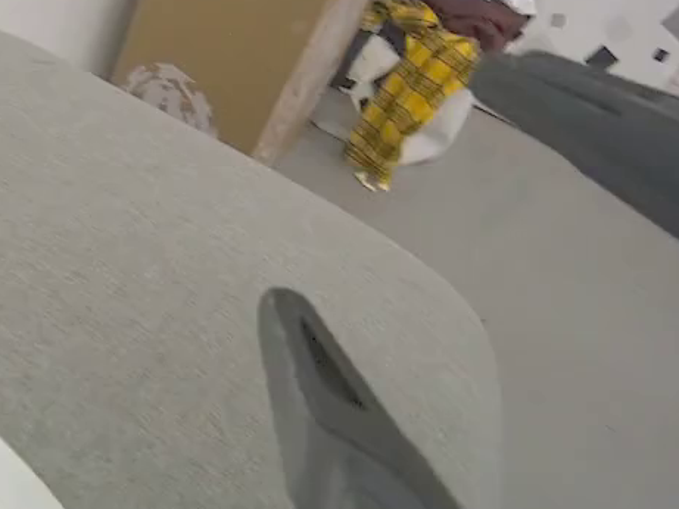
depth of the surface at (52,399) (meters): 0.256
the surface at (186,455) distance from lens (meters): 0.271
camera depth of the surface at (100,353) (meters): 0.286
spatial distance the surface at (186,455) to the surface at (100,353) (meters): 0.054
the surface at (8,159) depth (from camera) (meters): 0.369
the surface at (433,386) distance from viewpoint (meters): 0.383
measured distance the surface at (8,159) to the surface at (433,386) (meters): 0.252
